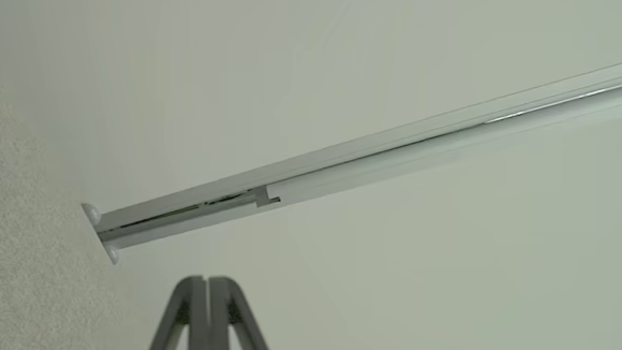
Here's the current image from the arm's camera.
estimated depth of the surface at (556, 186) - 0.847 m
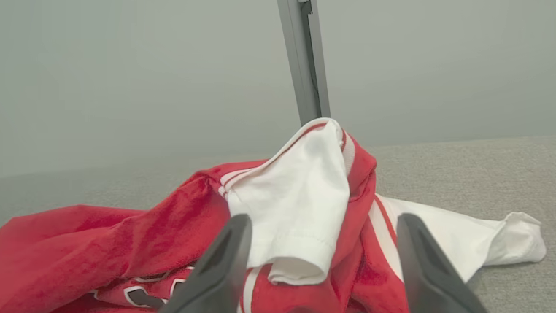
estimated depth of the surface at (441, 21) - 0.608 m
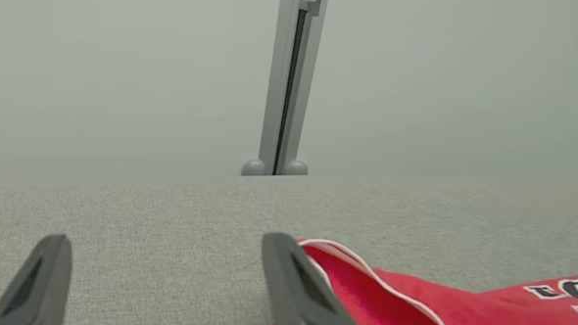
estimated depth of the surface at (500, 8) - 0.836 m
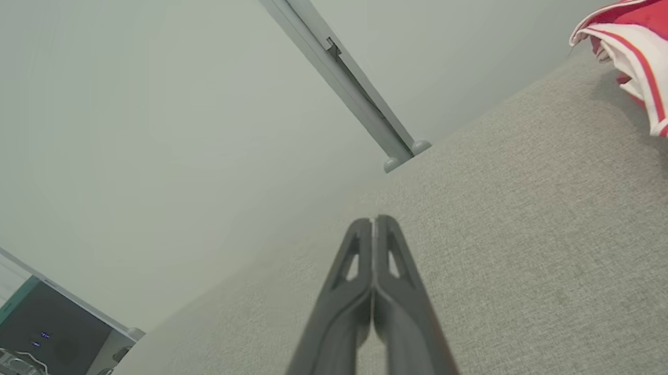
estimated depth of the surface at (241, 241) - 0.989 m
